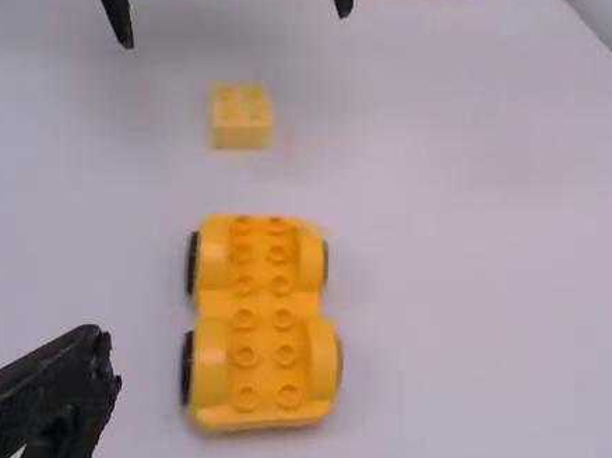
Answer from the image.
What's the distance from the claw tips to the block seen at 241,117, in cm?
23.1
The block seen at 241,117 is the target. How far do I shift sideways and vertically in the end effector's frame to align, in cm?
left by 7.6, down by 4.3
